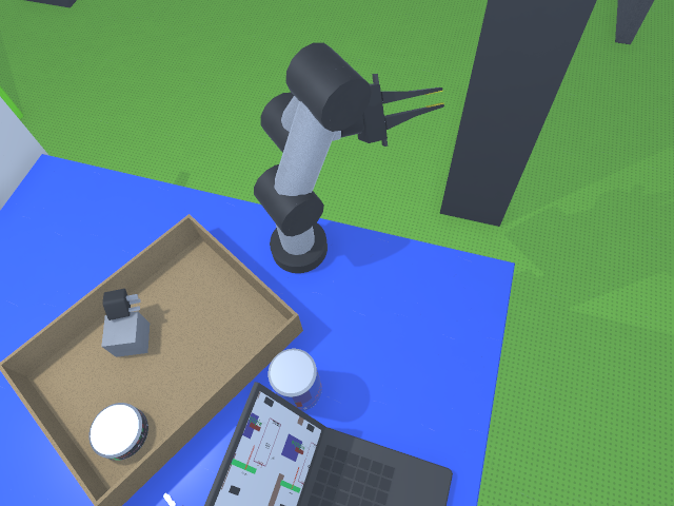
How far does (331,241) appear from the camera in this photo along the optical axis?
1.00 metres

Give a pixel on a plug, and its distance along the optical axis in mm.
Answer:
(119, 304), 855 mm

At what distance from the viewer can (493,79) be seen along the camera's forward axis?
1261 mm

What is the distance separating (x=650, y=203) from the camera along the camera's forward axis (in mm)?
1792

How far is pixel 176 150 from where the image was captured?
2.03 m

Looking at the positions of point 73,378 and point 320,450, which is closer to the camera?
point 320,450

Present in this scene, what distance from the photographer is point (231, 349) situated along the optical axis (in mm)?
900

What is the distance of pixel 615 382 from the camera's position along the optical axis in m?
1.50

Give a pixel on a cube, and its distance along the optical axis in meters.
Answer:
(126, 335), 0.862 meters

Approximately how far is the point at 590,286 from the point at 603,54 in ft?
3.71

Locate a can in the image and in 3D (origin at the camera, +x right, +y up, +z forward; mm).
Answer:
(295,378), at (-62, -188, 760)

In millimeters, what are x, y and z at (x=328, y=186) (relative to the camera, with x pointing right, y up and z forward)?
(-34, 250, 1902)

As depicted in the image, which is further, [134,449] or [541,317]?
[541,317]

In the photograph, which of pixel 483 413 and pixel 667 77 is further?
pixel 667 77

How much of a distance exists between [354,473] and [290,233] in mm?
391

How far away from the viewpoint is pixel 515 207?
71.43 inches

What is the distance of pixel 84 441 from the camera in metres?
0.84

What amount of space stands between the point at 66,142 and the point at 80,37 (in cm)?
66.2

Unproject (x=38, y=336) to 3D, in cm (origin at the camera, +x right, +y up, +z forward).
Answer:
(-50.3, -14.1, 85.5)

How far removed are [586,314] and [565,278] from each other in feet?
0.43
